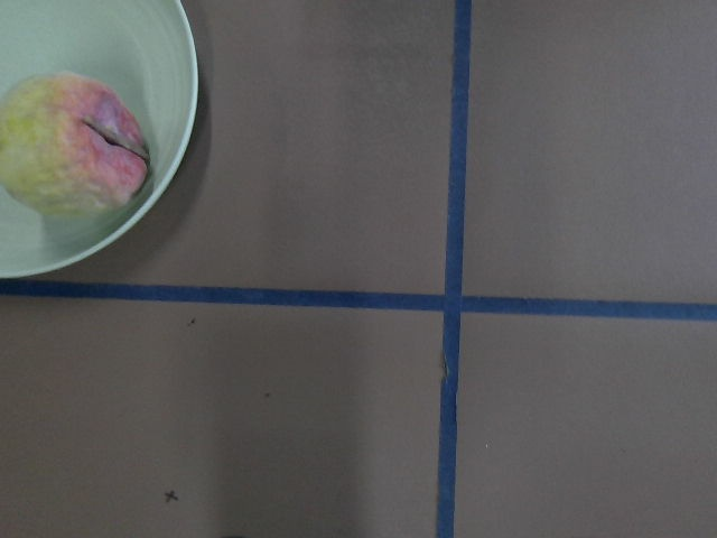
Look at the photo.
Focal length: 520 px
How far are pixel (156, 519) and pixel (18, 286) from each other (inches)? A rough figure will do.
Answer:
Estimated: 7in.
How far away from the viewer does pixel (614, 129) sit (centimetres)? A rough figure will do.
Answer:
Approximately 31cm.
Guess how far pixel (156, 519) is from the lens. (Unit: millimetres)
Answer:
It's about 317mm away.
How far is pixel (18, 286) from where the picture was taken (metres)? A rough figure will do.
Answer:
Roughly 0.33m.
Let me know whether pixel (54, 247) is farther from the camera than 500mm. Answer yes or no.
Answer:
No
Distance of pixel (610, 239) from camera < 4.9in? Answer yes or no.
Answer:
No
